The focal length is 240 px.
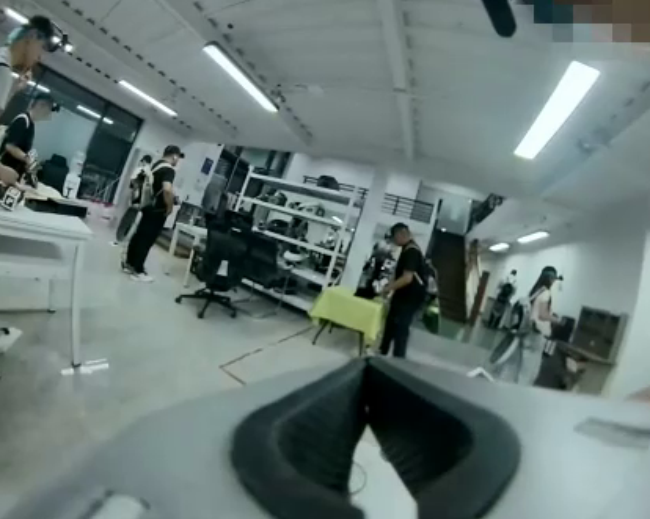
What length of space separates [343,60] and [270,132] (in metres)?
2.598

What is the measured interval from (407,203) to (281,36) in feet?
11.332

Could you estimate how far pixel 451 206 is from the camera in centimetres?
398.5

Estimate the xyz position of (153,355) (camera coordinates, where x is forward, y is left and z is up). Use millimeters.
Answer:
(1470, 1219, -677)

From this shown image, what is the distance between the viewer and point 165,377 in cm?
133.0

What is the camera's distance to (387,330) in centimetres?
256.0

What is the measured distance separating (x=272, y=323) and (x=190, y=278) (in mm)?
1489

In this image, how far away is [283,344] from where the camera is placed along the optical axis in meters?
2.382

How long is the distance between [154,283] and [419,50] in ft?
12.177

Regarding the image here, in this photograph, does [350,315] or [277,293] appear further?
[277,293]

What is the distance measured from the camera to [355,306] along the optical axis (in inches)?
93.04

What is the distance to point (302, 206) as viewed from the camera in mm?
3565

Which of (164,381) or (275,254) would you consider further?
(275,254)

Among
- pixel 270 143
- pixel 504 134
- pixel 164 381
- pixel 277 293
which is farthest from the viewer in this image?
pixel 270 143

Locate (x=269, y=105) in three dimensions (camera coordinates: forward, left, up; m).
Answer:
(2.615, 0.742, 1.898)

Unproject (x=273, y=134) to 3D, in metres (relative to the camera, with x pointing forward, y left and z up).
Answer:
(4.197, 1.029, 2.390)

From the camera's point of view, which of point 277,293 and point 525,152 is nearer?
point 525,152

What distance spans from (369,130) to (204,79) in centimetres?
258.7

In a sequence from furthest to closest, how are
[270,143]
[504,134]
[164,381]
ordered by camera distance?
[270,143] > [504,134] > [164,381]

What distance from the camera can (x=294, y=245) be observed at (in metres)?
3.746

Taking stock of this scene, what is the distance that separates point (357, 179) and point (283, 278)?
258.7 cm

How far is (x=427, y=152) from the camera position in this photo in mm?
3126

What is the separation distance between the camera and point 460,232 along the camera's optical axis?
12.822 ft
